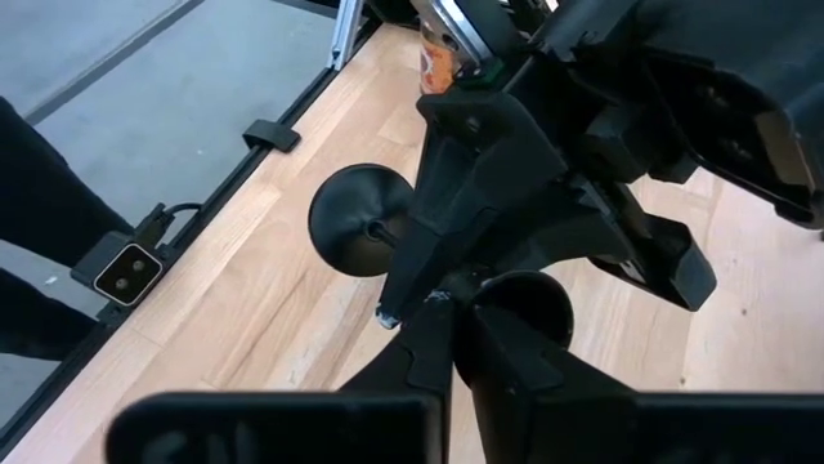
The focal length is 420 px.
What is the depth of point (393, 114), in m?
0.465
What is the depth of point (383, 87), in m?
0.489
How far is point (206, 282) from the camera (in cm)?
36.4
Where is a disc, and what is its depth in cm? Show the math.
Pixel: (362, 200)
Edge pixels: (342, 273), (371, 164)
Size in pixels = sqrt((371 - 342)^2 + (273 - 164)^2) = 113 px
Real size ≈ 5.9 cm
Distance = focal length * real size / size in pixels = 420 * 5.9 / 113 = 21.9 cm
